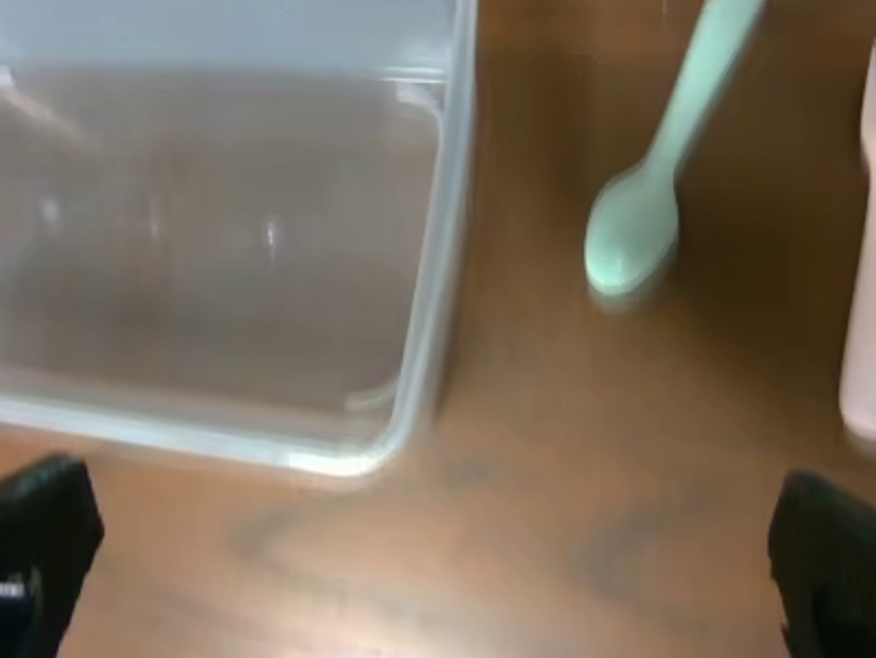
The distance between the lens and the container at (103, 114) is 35.9 cm.
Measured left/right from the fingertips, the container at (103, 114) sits 16.5 cm to the left.
